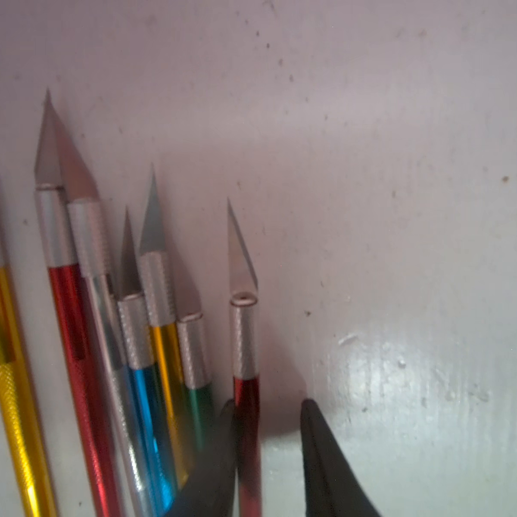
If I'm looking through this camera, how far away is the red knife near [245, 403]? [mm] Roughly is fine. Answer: 90
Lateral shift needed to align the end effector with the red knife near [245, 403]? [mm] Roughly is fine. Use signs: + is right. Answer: -7
